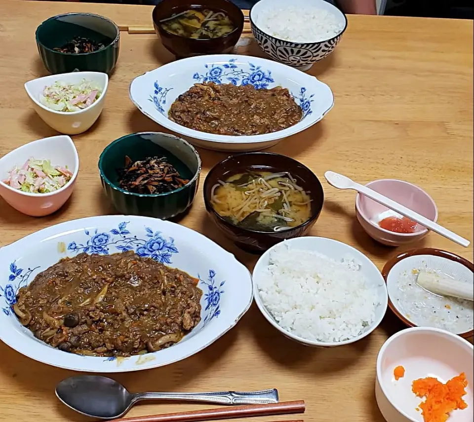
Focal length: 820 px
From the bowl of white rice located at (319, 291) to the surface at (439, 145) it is twelve inches.
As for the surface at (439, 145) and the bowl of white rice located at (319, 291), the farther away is the surface at (439, 145).
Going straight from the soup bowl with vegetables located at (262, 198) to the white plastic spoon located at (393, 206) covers five inches.
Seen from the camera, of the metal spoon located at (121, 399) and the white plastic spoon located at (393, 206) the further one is the white plastic spoon.
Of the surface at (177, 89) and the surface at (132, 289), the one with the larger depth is the surface at (177, 89).
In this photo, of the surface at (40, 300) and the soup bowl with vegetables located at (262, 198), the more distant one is the soup bowl with vegetables located at (262, 198).
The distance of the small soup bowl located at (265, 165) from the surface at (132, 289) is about eight inches.
